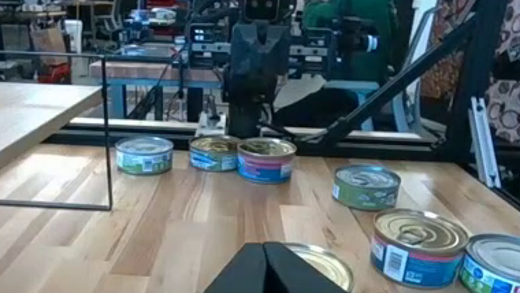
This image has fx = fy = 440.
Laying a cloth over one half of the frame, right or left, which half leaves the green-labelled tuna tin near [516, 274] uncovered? left
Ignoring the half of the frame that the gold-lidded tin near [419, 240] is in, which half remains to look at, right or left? left
